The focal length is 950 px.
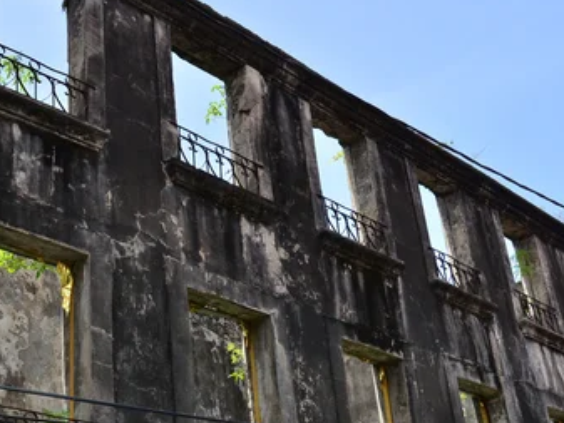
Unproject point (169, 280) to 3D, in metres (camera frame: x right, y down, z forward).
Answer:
(-1.09, 0.67, 9.13)

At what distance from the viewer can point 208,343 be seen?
16138 millimetres

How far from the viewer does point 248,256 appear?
10201 millimetres

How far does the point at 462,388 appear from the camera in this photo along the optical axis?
12.9 meters

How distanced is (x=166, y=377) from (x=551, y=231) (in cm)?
1017

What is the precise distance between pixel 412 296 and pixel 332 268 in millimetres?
1618

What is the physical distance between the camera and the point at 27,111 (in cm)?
859

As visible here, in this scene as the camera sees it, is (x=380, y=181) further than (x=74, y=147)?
Yes

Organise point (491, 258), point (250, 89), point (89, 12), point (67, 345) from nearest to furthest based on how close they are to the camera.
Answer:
1. point (67, 345)
2. point (89, 12)
3. point (250, 89)
4. point (491, 258)

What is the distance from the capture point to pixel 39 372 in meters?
13.0

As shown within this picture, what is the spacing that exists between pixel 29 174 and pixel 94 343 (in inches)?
64.6

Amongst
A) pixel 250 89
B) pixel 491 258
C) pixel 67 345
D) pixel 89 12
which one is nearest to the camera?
pixel 67 345

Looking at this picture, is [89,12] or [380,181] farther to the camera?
[380,181]

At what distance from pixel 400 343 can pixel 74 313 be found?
4.75 meters

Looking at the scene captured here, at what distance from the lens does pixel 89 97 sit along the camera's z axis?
9.43 m

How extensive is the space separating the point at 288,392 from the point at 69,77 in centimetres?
390

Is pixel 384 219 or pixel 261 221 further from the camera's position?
pixel 384 219

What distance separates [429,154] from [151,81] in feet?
18.1

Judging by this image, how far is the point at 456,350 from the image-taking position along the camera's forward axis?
499 inches

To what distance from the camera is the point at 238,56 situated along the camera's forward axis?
11.8m

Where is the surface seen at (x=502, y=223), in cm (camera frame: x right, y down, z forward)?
(365, 20, 1602)

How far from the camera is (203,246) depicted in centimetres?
972

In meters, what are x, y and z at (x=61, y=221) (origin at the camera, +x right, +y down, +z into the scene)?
(-1.99, 0.09, 8.41)
